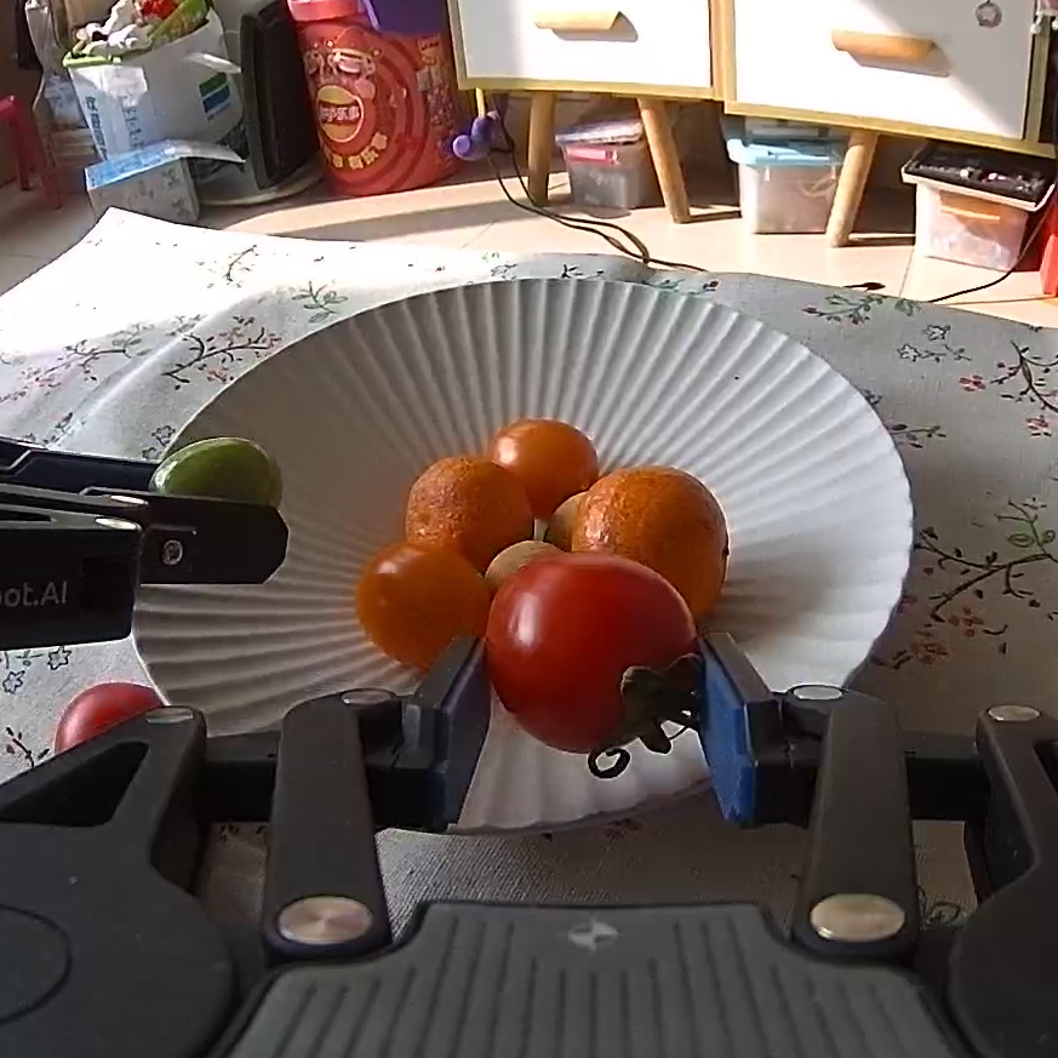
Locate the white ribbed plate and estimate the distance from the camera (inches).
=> x=378, y=376, 11.5 inches
